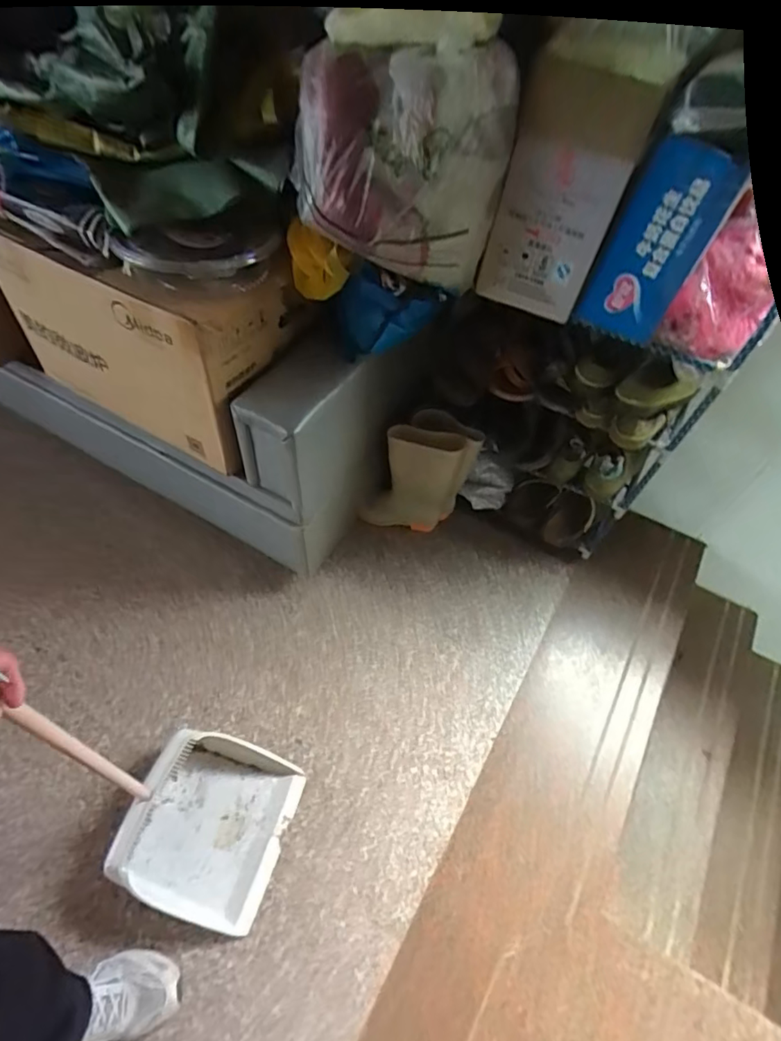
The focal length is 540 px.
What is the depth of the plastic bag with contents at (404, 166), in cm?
77.9
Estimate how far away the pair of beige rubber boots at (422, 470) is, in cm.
129.9
